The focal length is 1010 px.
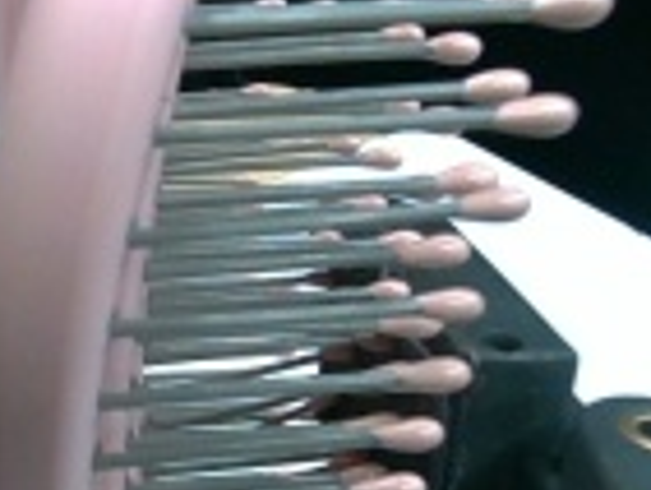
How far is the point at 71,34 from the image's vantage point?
2.45 inches

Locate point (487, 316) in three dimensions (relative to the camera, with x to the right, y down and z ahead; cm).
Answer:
(1.4, 0.7, 9.4)

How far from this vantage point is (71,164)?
0.063 metres

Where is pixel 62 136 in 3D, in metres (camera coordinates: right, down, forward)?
(-0.017, -0.007, 0.063)

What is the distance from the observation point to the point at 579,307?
463mm

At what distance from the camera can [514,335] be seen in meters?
0.091

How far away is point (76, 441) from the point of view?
2.63 inches

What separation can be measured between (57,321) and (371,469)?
3.7 cm

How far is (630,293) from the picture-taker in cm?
48.5

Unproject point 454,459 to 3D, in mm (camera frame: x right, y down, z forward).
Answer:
(11, 19, 90)

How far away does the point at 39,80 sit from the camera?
0.063 m

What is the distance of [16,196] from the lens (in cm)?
6.3

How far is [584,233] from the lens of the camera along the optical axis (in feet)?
1.708

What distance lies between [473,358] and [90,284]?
3.7 cm
